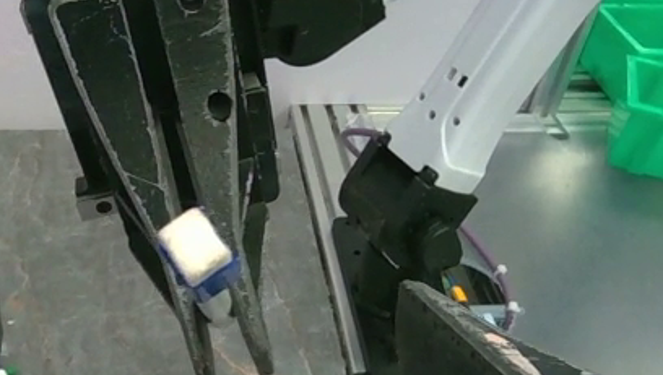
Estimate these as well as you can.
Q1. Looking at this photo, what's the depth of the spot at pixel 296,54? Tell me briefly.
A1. The camera is 0.324 m from the spot at pixel 296,54.

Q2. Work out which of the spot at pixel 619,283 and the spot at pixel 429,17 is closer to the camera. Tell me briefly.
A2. The nearer one is the spot at pixel 619,283.

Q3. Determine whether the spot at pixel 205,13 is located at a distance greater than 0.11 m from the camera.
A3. yes

